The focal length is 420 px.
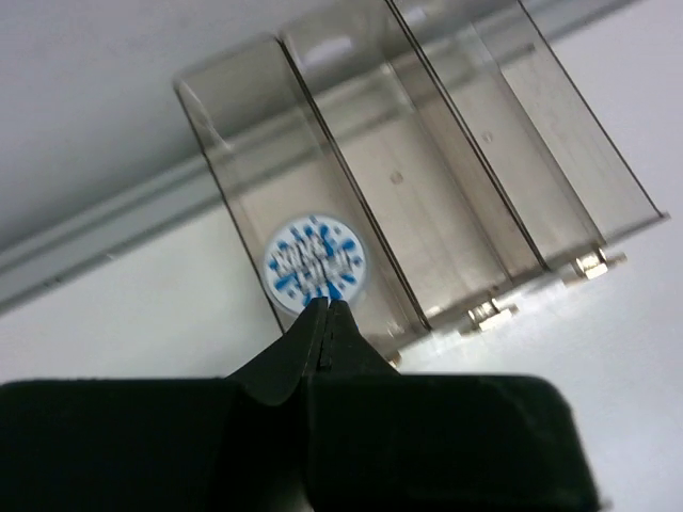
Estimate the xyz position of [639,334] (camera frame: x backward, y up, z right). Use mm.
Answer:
(-295, -55, 209)

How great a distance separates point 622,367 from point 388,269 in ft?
0.583

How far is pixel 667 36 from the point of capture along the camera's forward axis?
334mm

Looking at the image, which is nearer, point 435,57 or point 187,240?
point 187,240

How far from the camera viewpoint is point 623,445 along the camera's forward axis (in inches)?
11.11

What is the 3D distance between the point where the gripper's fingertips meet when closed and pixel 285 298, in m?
0.093

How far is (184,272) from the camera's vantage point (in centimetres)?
31.8

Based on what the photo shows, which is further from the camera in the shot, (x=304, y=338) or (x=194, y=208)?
(x=194, y=208)

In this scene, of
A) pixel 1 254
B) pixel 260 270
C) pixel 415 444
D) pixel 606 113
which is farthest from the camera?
pixel 1 254

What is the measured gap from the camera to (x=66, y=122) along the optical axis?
11.15 inches

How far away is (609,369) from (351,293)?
0.199 meters

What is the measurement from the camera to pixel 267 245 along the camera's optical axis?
24.5cm

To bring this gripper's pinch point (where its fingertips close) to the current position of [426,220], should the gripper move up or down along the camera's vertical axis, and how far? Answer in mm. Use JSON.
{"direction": "up", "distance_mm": 46}

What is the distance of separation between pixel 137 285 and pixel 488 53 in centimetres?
33.5

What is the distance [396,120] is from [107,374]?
29.4cm

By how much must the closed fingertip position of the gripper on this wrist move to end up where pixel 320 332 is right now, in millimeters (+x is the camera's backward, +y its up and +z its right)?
(42, -1, 0)

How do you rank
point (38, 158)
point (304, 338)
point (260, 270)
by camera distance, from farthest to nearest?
point (38, 158)
point (260, 270)
point (304, 338)

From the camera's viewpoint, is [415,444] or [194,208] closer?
[415,444]

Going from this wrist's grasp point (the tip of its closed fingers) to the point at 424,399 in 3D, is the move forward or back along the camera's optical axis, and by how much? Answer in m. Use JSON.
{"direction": "back", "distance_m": 0.117}

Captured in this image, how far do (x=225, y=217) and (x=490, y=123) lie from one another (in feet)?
0.722

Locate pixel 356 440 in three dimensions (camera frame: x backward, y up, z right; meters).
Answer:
(-0.031, -0.013, 0.001)

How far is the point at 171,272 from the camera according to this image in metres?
0.319

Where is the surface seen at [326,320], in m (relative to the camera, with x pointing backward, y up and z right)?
(-0.117, -0.018, -0.005)

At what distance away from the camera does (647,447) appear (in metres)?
0.281

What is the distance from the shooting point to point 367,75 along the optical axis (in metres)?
0.345

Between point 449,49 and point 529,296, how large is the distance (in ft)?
0.692

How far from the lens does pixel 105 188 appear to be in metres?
0.359
